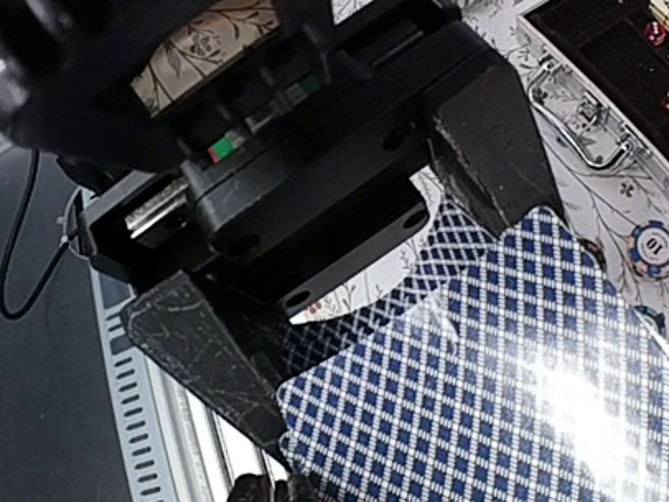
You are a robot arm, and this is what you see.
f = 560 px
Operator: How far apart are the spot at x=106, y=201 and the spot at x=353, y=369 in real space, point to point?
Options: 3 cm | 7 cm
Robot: 7 cm
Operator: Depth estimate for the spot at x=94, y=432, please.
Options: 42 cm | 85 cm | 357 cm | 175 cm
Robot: 42 cm
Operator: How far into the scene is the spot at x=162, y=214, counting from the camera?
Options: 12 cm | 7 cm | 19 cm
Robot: 12 cm
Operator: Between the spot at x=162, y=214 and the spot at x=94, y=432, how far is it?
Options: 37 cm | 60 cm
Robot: 37 cm
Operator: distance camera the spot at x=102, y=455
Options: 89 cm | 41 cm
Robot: 41 cm
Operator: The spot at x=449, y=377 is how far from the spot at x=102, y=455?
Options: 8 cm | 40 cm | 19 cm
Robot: 40 cm
